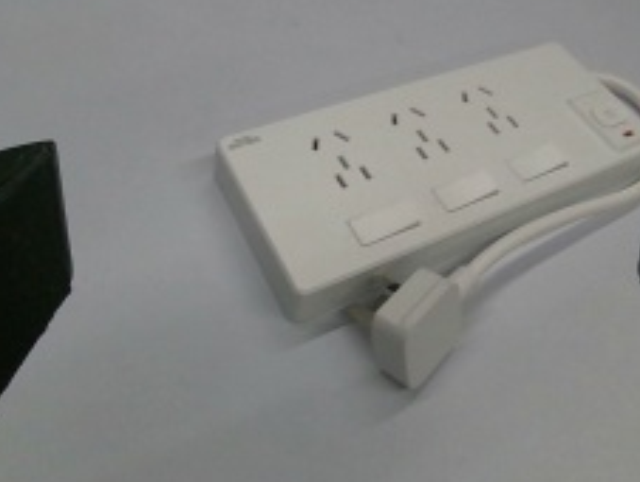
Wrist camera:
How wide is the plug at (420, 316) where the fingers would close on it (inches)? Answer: 1.7
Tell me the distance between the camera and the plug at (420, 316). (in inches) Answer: 8.8
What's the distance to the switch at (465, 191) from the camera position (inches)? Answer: 10.8
